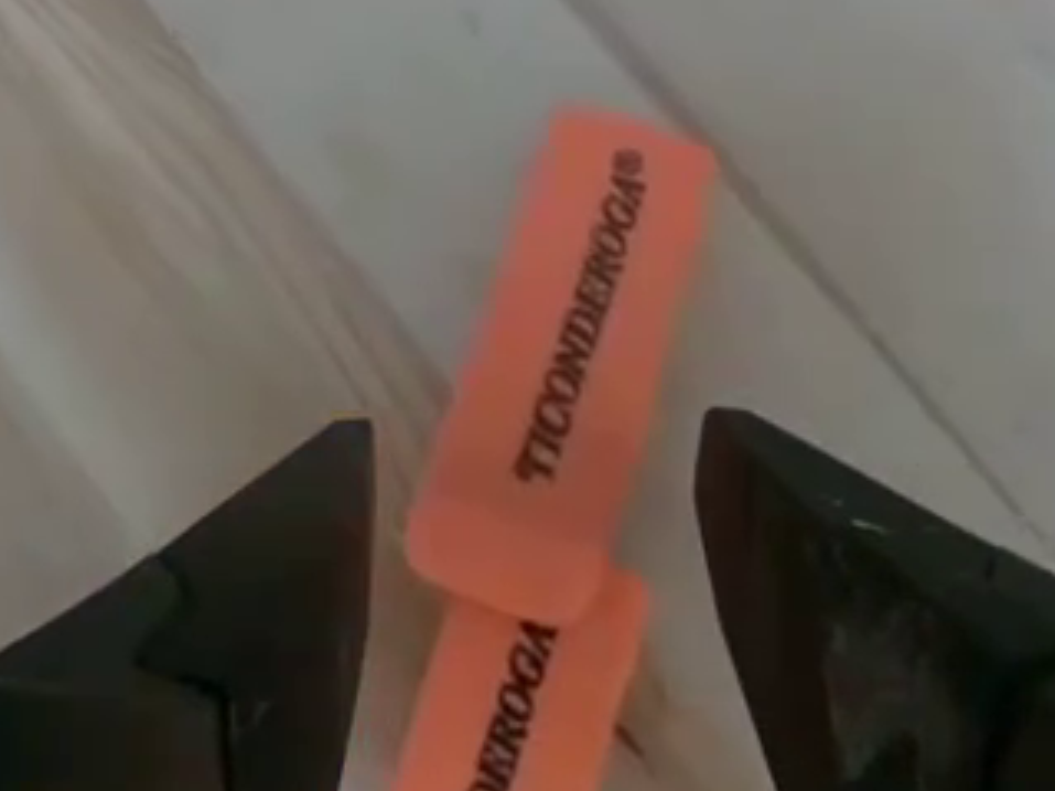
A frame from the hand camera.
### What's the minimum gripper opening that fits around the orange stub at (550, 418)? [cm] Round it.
2 cm

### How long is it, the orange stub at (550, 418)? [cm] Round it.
6 cm

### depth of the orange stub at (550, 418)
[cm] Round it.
12 cm

